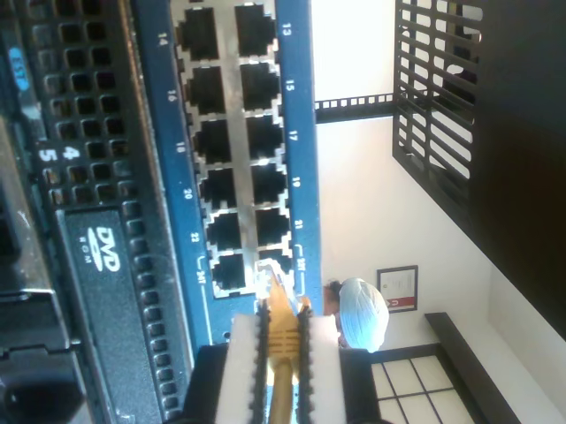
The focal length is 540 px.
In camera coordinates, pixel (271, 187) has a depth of 158 millimeters.
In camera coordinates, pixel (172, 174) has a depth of 151 millimeters.
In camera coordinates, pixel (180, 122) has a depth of 146 millimeters.
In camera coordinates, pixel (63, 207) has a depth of 140 millimeters.
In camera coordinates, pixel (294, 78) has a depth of 146 millimeters.
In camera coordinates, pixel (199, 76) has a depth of 142 millimeters.
